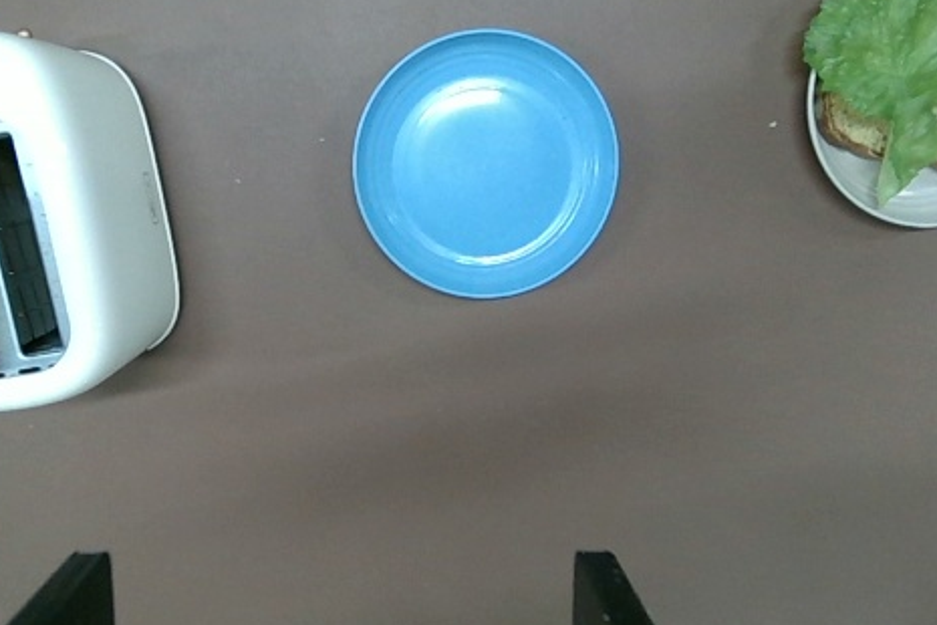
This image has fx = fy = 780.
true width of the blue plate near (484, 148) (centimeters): 19.9
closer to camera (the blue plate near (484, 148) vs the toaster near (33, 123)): toaster
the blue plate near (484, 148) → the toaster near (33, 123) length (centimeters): 31.6
